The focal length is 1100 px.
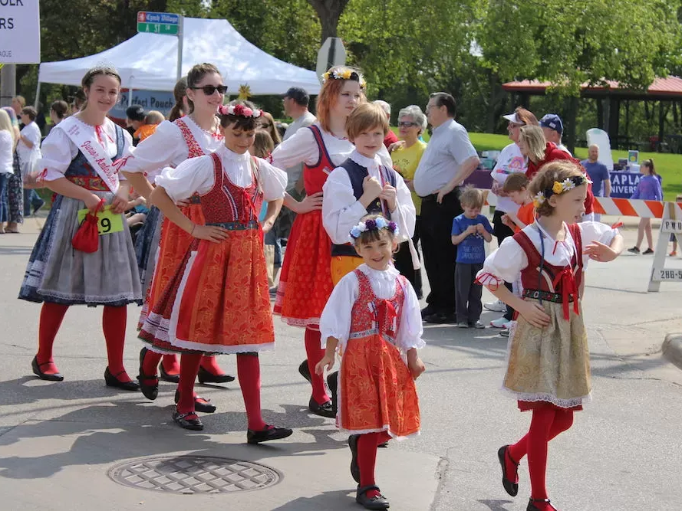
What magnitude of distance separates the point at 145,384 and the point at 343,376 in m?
1.97

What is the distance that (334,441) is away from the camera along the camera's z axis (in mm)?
6001

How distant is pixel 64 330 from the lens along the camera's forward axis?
29.8 feet

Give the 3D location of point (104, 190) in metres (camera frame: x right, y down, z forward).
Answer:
(-1.49, -0.41, 6.94)

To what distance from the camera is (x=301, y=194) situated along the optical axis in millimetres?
10733

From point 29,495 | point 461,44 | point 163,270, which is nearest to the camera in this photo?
point 29,495

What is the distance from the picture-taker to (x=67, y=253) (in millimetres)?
6929

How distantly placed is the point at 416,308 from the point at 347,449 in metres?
1.08

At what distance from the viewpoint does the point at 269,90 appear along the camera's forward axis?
2135 cm

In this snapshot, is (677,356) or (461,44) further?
(461,44)

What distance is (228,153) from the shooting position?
5.86 metres

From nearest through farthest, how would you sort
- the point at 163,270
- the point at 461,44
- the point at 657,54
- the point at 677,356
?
the point at 163,270 < the point at 677,356 < the point at 461,44 < the point at 657,54

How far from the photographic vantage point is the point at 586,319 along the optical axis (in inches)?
425

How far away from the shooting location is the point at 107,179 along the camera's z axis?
22.8ft

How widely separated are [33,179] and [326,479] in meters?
3.11

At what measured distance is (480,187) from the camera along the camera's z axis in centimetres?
2224

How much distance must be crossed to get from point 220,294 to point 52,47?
120 ft

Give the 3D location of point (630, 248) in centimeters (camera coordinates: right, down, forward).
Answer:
(486, -12, 1835)

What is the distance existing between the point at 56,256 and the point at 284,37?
34.3 m

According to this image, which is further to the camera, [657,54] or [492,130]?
[492,130]

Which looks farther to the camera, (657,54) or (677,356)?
(657,54)

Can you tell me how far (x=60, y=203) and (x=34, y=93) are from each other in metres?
45.0

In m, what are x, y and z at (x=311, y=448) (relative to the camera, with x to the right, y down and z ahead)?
(-0.16, 1.02, 5.83)
